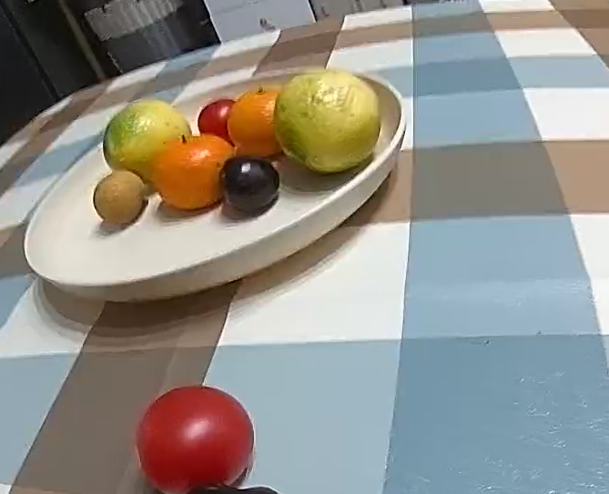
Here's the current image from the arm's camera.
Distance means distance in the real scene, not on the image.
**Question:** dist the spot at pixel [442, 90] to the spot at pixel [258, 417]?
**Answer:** Around 0.243 metres.

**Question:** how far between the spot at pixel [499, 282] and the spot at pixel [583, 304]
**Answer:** 0.031 metres or so.

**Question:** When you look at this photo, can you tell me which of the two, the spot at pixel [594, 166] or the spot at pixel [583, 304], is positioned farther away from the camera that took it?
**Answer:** It's the spot at pixel [594, 166].

